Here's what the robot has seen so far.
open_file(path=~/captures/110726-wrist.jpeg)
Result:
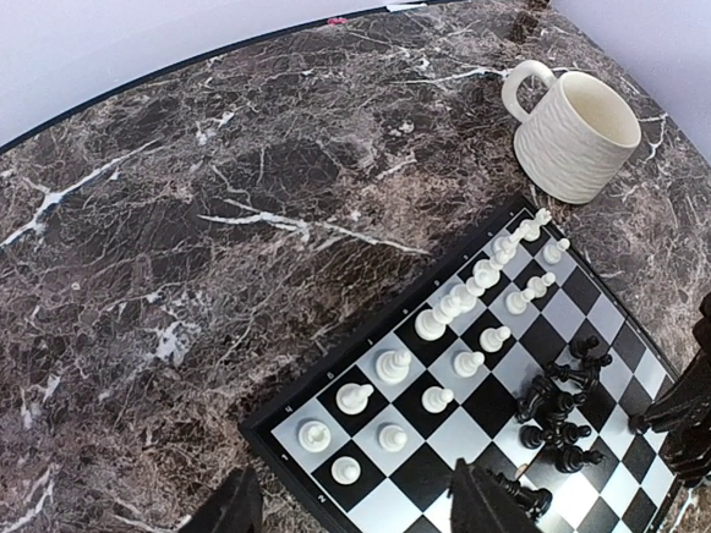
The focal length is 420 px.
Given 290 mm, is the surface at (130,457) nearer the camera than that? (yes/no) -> Yes
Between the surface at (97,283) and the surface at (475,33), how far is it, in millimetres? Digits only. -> 495
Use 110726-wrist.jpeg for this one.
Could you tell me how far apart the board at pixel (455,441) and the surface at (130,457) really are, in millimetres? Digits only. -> 200
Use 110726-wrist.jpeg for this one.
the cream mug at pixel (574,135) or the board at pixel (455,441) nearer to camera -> board
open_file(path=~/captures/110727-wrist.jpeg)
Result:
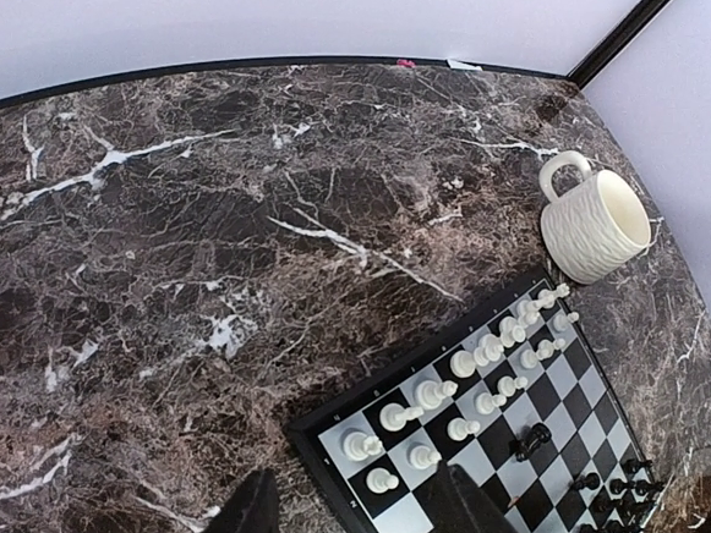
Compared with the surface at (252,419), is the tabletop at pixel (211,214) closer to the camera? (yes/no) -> No
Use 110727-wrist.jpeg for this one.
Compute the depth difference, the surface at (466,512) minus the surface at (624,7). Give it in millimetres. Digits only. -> -471
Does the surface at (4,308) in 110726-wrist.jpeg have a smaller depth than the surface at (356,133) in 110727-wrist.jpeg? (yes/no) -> Yes
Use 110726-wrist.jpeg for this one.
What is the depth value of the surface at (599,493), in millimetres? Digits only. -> 233
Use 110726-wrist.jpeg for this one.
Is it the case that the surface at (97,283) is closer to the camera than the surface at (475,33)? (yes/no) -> Yes
